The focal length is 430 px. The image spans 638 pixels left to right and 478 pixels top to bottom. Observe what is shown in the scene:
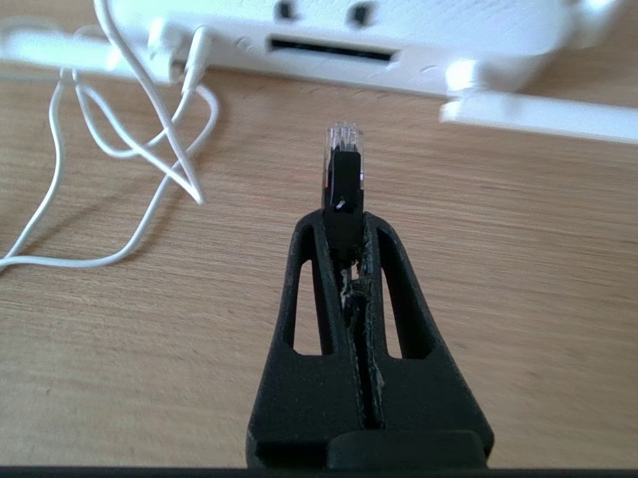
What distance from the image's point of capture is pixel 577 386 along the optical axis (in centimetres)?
17.0

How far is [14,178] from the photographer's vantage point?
19.3cm

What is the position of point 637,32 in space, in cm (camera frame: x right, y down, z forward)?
(15.6, -10.1, 21.6)

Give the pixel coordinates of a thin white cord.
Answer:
(166, 131)

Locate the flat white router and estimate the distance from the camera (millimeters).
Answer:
[385, 33], 175 millimeters

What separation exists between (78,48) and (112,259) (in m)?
0.09

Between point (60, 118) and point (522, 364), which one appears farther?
point (60, 118)

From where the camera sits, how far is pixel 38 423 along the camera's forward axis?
163 millimetres

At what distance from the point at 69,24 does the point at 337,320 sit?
0.22 metres

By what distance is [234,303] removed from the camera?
178 mm

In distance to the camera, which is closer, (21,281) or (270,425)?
(270,425)

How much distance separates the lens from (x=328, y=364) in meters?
0.08

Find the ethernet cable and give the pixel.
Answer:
(342, 190)

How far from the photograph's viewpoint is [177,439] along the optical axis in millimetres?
162

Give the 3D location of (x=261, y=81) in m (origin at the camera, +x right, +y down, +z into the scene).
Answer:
(-0.028, -0.077, 0.209)

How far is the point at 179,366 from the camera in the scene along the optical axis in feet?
0.56

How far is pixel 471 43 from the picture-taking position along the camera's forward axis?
0.17 m

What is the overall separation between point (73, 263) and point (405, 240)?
0.14m

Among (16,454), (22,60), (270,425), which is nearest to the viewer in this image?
(270,425)
